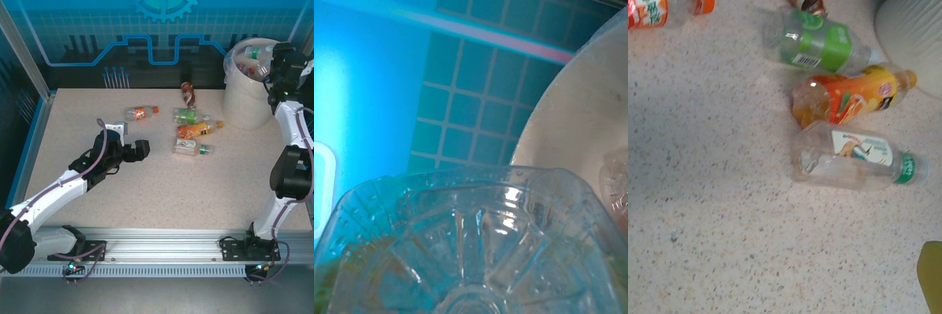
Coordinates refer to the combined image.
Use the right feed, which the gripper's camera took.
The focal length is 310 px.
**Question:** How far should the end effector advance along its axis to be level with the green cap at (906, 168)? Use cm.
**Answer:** 22.6

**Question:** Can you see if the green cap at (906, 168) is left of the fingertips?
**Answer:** No

